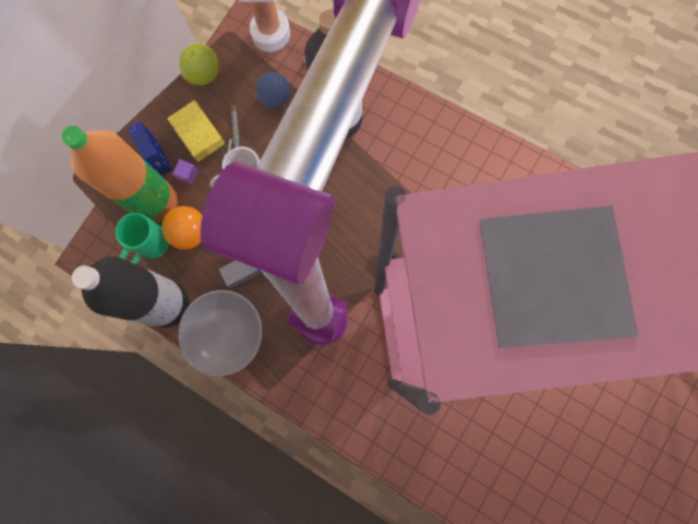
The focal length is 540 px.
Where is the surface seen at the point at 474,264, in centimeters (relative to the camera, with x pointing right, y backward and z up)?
(9.9, -43.8, -0.2)

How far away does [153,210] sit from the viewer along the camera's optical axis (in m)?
0.97

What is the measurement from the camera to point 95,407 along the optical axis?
1002 millimetres

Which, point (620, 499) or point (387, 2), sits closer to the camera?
point (387, 2)

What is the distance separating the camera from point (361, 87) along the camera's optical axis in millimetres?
468

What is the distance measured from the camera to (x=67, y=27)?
3.577ft

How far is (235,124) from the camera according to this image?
105.7 cm

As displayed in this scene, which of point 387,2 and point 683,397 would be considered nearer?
point 387,2

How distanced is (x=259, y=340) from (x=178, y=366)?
0.80m

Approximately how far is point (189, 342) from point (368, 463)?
38.0 centimetres

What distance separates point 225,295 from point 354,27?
1.983 ft

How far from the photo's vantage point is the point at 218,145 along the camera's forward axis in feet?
3.43

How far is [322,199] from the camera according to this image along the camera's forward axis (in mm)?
372

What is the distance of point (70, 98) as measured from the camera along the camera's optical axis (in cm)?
120.0

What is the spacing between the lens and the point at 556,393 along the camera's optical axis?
959 mm

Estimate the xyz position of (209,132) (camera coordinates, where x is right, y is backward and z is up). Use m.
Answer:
(-0.267, -1.029, 0.248)

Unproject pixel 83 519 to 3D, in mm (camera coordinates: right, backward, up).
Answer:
(-320, -636, -309)

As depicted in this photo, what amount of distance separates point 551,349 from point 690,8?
189.1 centimetres

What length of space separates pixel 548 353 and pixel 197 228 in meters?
0.70

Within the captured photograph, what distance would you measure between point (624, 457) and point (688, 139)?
3.954 feet
